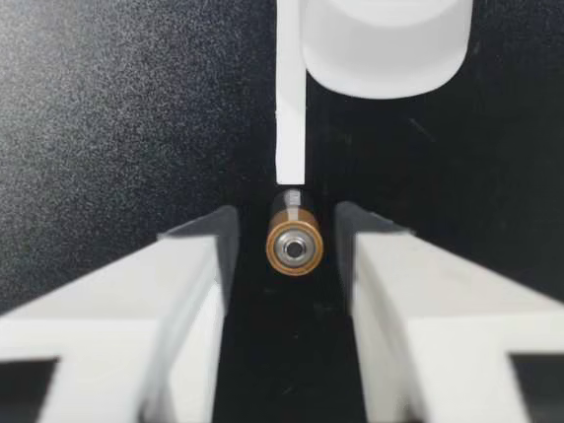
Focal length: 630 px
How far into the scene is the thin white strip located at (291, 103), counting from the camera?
19.2 centimetres

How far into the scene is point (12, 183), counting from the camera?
19.6 centimetres

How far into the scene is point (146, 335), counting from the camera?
6.5 centimetres

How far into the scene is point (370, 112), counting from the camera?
19.3 centimetres

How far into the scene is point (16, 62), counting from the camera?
18.9 centimetres

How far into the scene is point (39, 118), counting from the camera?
19.2 centimetres

